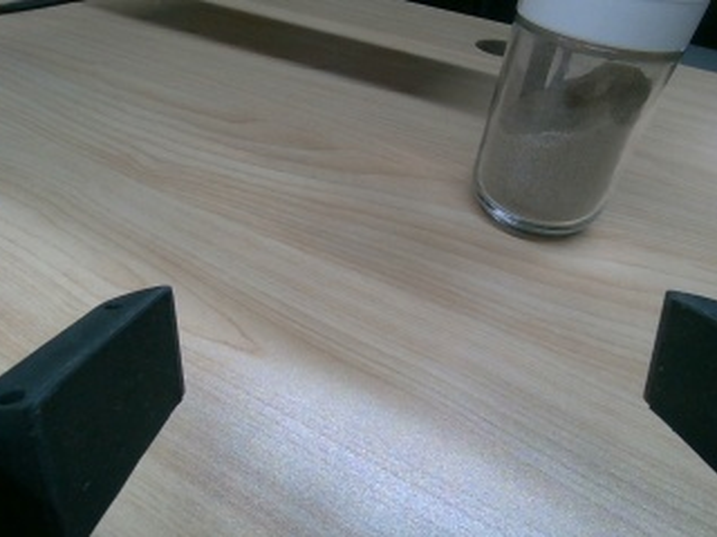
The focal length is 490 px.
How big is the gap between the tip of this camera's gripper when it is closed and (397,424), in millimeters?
41

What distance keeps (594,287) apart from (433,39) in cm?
30.8

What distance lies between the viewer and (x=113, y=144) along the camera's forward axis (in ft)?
0.772

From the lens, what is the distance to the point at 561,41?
158 millimetres

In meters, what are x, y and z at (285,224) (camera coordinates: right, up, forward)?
(-0.029, 0.018, 0.198)

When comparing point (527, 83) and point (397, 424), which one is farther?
point (527, 83)

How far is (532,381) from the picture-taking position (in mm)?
148

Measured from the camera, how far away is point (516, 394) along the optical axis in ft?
0.470

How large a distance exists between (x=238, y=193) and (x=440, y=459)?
5.50 inches

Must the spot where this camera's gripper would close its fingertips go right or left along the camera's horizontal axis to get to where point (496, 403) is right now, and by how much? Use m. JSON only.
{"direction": "right", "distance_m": 0.029}

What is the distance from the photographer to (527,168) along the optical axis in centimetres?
18.6

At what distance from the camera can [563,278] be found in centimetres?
18.7

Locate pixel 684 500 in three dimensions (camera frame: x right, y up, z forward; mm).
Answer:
(84, -60, 122)

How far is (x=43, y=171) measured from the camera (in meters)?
0.213

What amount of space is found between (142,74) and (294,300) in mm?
218

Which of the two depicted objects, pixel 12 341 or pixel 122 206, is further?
pixel 122 206

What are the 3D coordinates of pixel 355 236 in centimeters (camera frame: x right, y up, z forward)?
(-0.1, 1.3, 19.6)

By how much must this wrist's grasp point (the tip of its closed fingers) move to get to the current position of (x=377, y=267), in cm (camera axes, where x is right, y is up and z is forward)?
(-0.4, 0.7, 7.0)

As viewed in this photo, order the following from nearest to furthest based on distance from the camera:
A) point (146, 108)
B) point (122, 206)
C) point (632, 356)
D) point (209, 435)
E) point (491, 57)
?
point (209, 435)
point (632, 356)
point (122, 206)
point (146, 108)
point (491, 57)

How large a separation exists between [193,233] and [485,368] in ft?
0.388

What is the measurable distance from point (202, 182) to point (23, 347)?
101 mm

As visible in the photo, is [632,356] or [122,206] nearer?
[632,356]

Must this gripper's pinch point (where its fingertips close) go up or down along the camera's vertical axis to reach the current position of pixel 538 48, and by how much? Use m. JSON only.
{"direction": "up", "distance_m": 0.082}

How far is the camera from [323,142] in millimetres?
255

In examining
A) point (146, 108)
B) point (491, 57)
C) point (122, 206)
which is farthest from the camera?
point (491, 57)

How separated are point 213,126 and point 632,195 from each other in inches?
8.57

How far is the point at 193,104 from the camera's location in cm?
27.5
